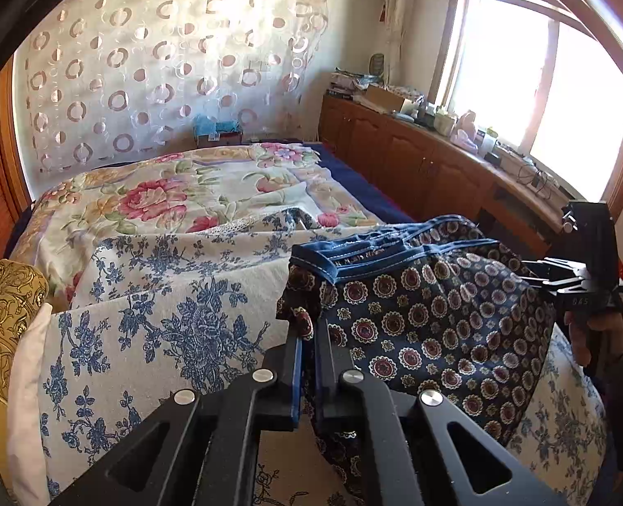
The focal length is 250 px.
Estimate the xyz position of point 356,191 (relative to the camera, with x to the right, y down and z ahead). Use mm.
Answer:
(173, -236, 948)

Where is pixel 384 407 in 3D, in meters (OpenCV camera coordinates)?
(0.020, 0.042, 0.058)

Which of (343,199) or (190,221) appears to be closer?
(190,221)

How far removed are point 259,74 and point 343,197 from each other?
1.252m

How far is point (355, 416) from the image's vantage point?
0.061 meters

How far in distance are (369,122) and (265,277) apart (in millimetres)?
1586

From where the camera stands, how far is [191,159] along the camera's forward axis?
94.7cm

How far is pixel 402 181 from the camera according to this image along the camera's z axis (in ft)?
4.579

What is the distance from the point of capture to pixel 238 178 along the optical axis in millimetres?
891

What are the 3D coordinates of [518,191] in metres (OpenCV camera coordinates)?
(0.926, -0.291, 0.837)

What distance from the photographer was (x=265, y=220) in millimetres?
538

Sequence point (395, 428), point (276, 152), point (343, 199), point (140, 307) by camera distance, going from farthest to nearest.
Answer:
point (276, 152) → point (343, 199) → point (140, 307) → point (395, 428)

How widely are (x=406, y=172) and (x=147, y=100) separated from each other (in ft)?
5.498

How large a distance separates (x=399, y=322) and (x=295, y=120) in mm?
1949

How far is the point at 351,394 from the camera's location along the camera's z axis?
0.068 m

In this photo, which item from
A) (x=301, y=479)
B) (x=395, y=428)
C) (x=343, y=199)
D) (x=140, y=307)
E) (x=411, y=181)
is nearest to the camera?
(x=395, y=428)

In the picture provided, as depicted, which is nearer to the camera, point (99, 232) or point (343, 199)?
point (99, 232)

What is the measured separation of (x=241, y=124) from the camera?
5.270 feet

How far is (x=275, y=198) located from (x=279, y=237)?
18.19 inches

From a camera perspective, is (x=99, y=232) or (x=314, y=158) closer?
(x=99, y=232)

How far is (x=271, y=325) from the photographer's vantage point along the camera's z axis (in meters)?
0.173

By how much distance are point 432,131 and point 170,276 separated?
4.974ft

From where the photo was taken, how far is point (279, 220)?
0.530 meters
